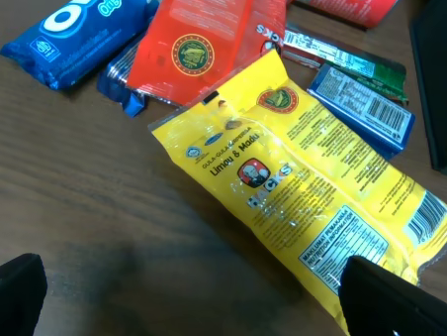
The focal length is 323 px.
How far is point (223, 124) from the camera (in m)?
0.203
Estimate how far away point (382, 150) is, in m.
0.225
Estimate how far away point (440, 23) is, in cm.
27.0
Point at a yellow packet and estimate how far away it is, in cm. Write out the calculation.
Location: (306, 188)
Endpoints: (219, 87), (416, 284)
Size in the image = sqrt((416 - 219)**2 + (284 - 87)**2) = 279 px
Real size ~ 15.7 cm
Distance from the camera = focal length * real size / size in the image = 323 * 15.7 / 279 = 18.2 cm
